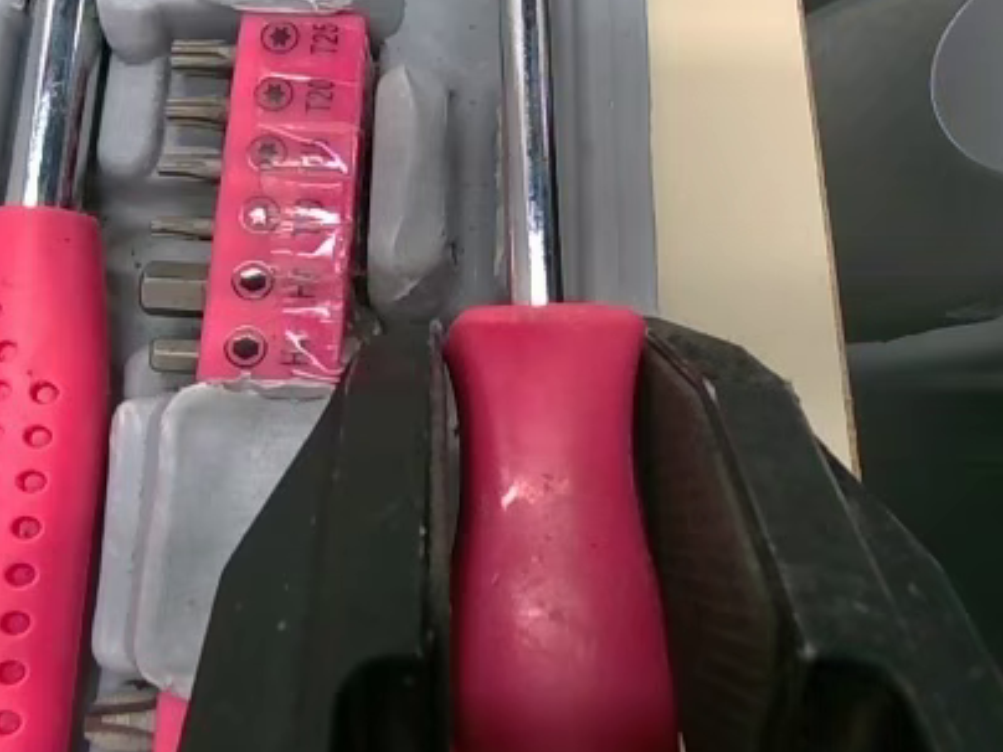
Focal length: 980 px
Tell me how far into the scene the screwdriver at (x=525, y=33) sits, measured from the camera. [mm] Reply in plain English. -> The screwdriver at (x=525, y=33) lies at roughly 111 millimetres from the camera.
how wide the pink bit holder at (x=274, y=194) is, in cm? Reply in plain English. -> Edge to edge, the pink bit holder at (x=274, y=194) spans 1.6 centimetres.
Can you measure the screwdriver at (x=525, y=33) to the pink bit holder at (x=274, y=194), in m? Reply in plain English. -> In the real scene, the screwdriver at (x=525, y=33) and the pink bit holder at (x=274, y=194) are separated by 0.034 metres, point to point.
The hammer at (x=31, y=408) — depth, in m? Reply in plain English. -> Relative to the camera, the hammer at (x=31, y=408) sits at a depth of 0.103 metres.
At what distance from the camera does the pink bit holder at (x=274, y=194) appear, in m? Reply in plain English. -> The estimated depth of the pink bit holder at (x=274, y=194) from the camera is 0.112 metres.
